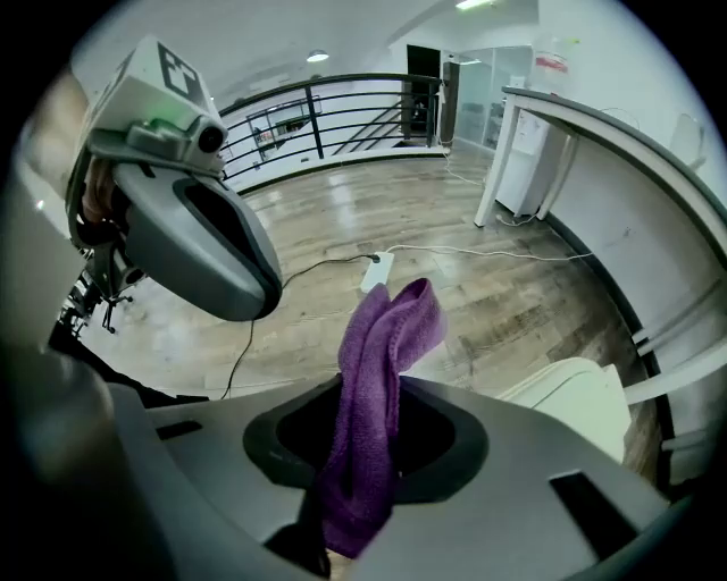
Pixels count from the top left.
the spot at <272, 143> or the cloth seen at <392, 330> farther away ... spot at <272, 143>
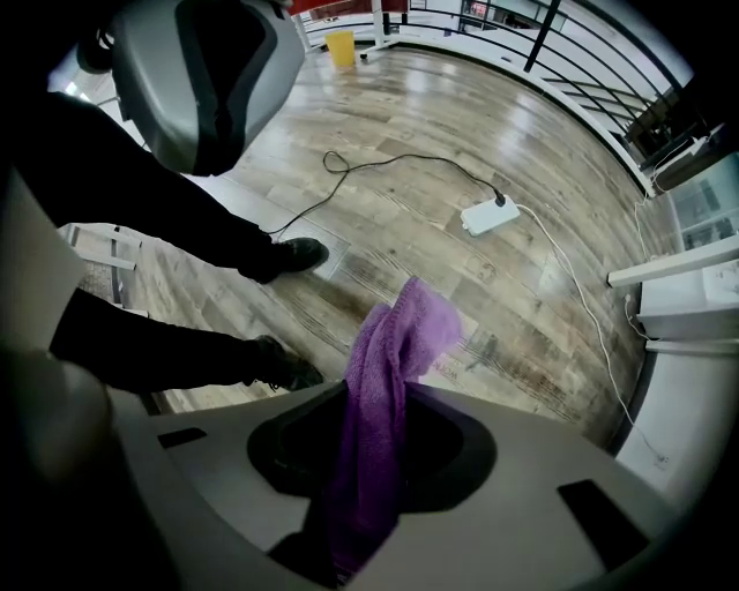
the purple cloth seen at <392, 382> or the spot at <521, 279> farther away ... spot at <521, 279>
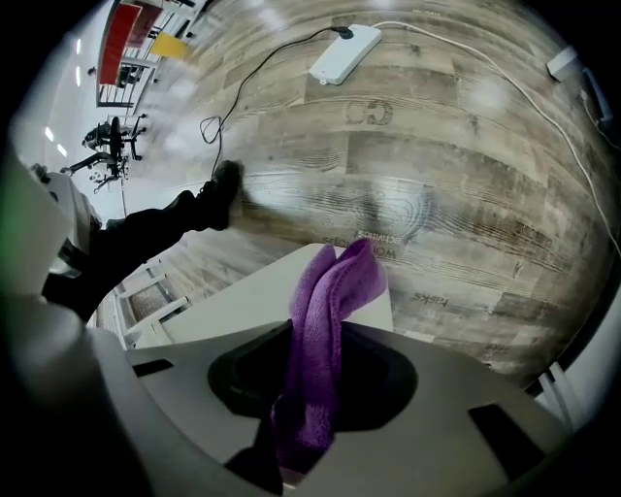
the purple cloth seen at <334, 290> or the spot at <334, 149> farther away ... spot at <334, 149>
